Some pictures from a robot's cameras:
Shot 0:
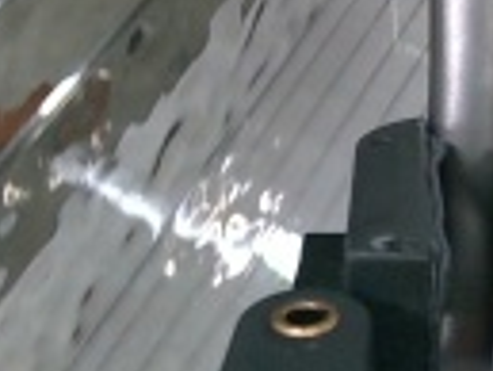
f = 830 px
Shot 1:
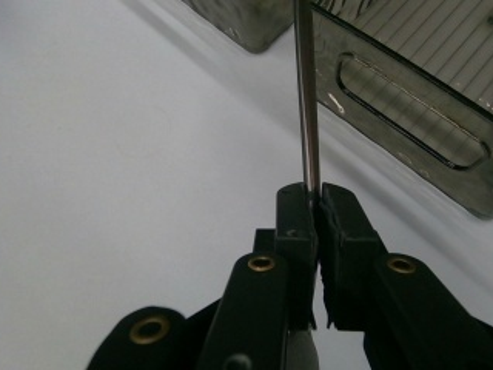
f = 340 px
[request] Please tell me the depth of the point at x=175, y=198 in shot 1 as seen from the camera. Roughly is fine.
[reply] 8 in.
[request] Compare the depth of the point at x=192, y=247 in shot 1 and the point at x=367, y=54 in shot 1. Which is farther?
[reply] The point at x=192, y=247 in shot 1.
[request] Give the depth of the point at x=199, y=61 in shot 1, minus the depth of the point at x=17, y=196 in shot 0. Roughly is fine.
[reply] 2 in.
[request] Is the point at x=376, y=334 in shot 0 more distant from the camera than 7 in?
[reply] No.
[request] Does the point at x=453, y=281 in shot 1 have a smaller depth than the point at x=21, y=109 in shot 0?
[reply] Yes.
